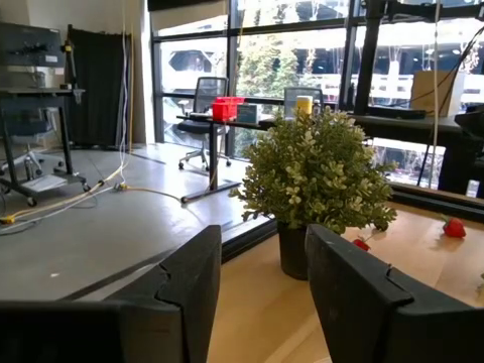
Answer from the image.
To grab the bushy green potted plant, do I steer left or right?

Right.

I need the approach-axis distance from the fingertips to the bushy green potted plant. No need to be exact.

24 centimetres.

